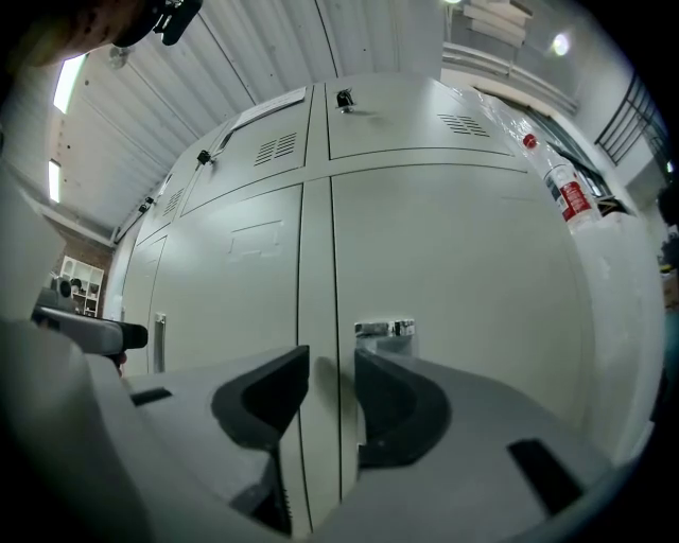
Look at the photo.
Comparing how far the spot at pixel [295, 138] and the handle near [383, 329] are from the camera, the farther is the spot at pixel [295, 138].
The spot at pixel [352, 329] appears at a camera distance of 109 millimetres.
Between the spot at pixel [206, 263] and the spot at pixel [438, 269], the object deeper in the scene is the spot at pixel [206, 263].
